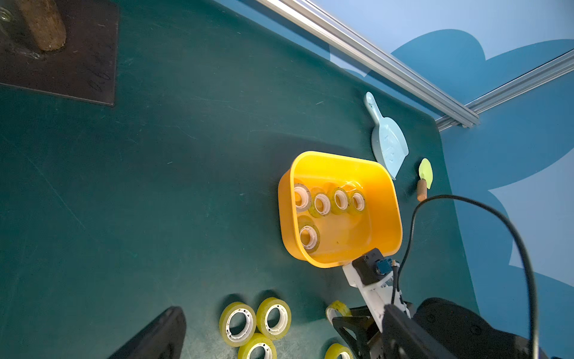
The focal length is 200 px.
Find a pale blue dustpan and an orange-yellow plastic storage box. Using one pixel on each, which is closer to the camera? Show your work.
Pale blue dustpan: pixel (387, 138), depth ≈ 51.2 cm
Orange-yellow plastic storage box: pixel (351, 233), depth ≈ 39.5 cm
Depths: 39.5 < 51.2
Closer to the camera: orange-yellow plastic storage box
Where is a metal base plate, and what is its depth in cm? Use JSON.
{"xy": [74, 72], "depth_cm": 23.5}
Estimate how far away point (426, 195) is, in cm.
52.6
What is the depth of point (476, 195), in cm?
64.4
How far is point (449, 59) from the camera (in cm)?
52.2
